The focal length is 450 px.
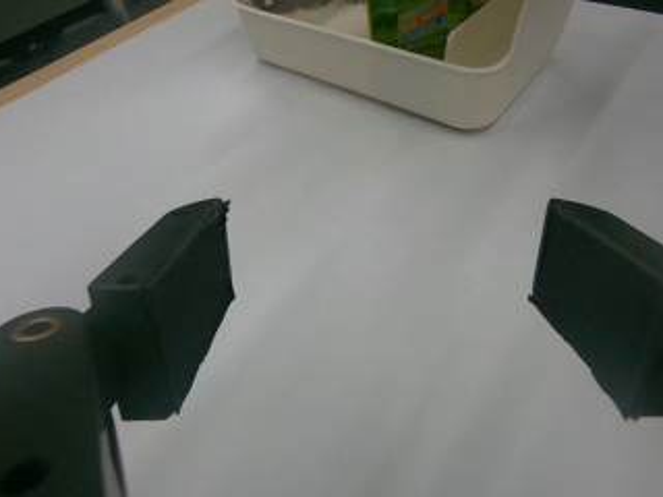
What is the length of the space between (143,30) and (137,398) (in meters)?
0.475

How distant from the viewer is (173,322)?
3.17 inches

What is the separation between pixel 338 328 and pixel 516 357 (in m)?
0.082

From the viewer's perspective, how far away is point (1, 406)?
5.8 cm

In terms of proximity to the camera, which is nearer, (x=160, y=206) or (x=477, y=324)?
(x=477, y=324)

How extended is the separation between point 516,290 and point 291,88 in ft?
0.762

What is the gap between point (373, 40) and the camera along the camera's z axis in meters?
0.281

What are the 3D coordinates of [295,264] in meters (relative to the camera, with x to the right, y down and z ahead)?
(-0.019, 0.008, 0.242)

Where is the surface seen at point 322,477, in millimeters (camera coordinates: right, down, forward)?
(-3, 89, 174)

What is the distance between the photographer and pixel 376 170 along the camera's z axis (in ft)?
0.923

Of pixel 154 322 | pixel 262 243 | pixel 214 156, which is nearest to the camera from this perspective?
pixel 154 322

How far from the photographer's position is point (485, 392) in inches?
7.37

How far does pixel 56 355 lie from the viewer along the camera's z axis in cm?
6.7

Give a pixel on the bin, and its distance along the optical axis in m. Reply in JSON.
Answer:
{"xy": [405, 71], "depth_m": 0.278}

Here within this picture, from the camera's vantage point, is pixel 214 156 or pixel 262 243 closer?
pixel 262 243

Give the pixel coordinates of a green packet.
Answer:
(419, 21)

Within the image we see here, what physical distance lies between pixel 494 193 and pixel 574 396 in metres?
0.122

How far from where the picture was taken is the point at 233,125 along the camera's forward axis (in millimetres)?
327

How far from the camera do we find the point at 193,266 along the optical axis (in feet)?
0.291
